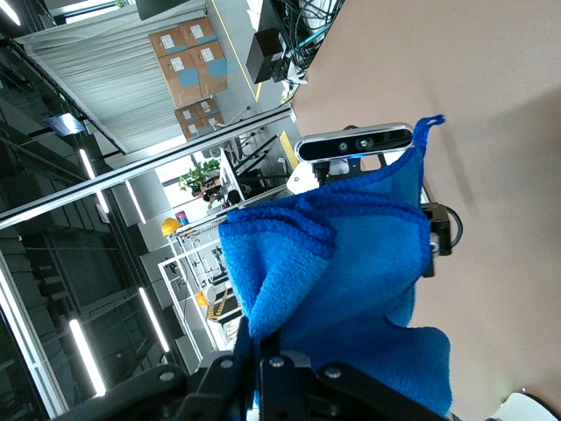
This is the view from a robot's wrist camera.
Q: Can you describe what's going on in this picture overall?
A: A black gripper at the bottom edge is next to a bright blue cloth that hangs in front of a plain beige surface, with a silver camera-like device just above it. The view is tilted, and behind it is an indoor workspace with stacked cardboard boxes, a green plant, metal framing and long bright lights.
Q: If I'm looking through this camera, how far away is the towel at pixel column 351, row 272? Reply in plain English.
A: The towel at pixel column 351, row 272 sits 0.152 meters from the camera.
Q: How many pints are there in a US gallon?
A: 8 pints
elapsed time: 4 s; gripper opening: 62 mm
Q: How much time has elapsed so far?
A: The elapsed time is 4 s.
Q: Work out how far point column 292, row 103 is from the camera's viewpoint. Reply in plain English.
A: Measured from the camera, point column 292, row 103 is 1.345 meters away.
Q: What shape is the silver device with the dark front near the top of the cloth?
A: A long bar with rounded ends
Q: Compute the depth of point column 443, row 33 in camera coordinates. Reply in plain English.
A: The depth of point column 443, row 33 is 0.559 meters.
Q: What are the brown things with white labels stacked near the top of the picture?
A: They are cardboard boxes.
